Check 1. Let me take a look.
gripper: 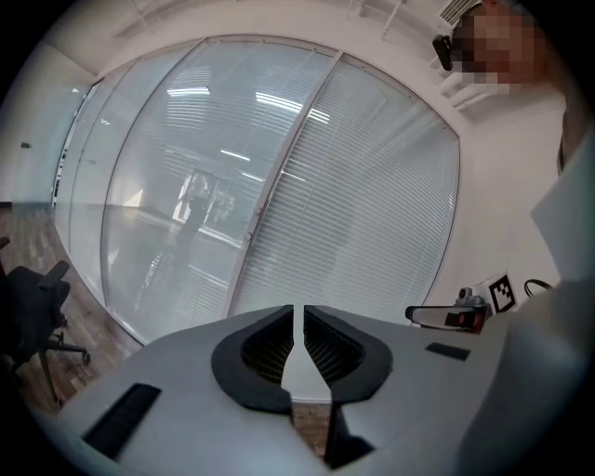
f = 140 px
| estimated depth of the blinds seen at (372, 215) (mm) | 629 |
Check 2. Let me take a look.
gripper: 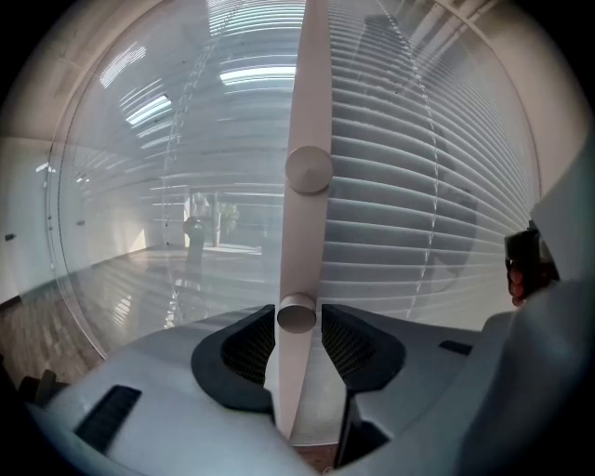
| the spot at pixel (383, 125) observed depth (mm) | 123 |
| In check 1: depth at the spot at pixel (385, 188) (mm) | 620 |
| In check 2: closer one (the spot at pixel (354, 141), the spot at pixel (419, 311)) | spot at pixel (354, 141) |
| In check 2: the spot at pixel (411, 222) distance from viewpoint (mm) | 144 |
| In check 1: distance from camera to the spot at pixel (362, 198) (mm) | 618 |
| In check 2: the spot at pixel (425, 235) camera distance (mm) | 144 |
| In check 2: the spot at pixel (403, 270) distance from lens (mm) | 150 |
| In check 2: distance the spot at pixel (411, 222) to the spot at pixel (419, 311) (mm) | 143 |
